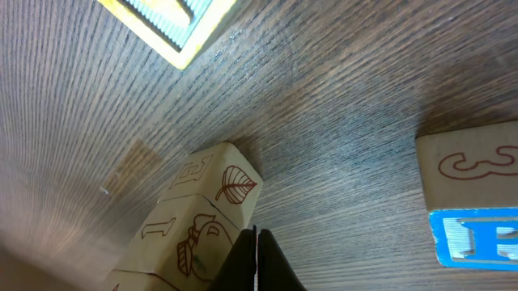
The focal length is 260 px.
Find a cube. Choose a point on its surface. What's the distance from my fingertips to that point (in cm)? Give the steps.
Where the fingertips would meet: at (255, 241), depth ~ 9.5 cm
Cube: at (468, 157), depth ~ 7.3 cm
Ahead = object depth - fingertip depth = 7.3 - 9.5 = -2.2 cm
Right of the fingertips ~ 6.0 cm
Down from the fingertips ~ -3.1 cm
Distance = sqrt(ahead**2 + right**2 + down**2) = sqrt((-2.2)**2 + 6.0**2 + (-3.1)**2) = 7.1 cm
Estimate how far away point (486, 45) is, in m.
0.07
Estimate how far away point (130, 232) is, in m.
0.24
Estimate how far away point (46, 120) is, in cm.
15.6
